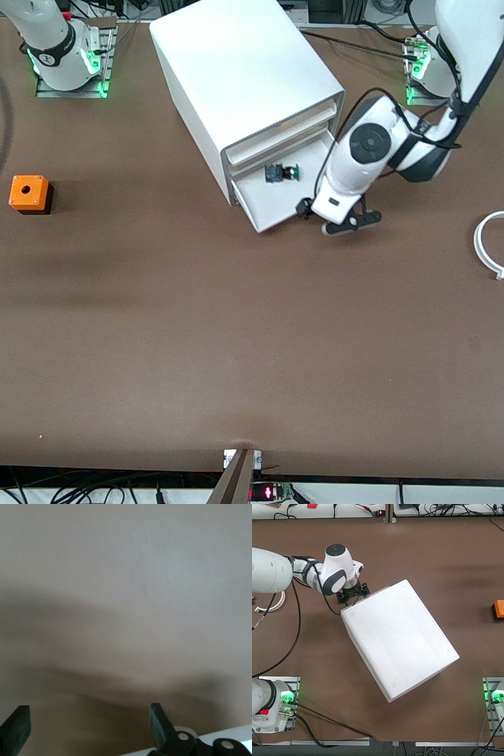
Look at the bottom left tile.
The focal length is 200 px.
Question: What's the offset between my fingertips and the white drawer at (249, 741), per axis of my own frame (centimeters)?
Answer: 12 right, 2 down, 1 back

